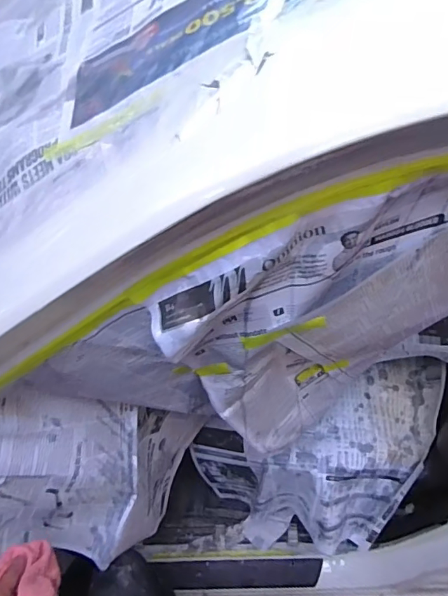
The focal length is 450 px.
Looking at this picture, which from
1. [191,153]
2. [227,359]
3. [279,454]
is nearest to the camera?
[191,153]

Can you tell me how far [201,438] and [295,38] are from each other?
0.85 metres

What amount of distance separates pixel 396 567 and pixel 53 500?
2.951ft

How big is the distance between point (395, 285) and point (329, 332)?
0.300 ft

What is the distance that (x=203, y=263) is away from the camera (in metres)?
0.37

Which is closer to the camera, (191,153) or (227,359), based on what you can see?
(191,153)

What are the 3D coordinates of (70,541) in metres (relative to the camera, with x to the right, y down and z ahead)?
(-0.252, 0.399, 0.725)

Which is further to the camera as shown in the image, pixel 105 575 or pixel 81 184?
pixel 105 575

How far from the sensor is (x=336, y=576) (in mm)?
1128

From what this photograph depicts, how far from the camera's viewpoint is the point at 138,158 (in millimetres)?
344

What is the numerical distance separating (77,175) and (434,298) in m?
0.43

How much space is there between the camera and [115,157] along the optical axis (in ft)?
1.17

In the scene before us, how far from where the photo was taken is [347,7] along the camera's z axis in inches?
12.80

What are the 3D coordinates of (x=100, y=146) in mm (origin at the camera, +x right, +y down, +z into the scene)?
(-101, -123, 374)

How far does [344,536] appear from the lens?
1.01m

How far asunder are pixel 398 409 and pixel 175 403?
0.64 meters

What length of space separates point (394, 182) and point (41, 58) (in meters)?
0.44

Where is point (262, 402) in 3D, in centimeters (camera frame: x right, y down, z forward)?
(5.4, 14.7, 62.9)

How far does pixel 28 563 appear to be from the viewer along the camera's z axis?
551 millimetres

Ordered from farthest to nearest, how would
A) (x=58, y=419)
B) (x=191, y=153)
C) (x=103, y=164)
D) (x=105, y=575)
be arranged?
(x=105, y=575), (x=58, y=419), (x=103, y=164), (x=191, y=153)

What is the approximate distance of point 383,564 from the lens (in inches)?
43.51

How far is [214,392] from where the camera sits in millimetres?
538

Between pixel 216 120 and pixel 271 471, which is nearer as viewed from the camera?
pixel 216 120
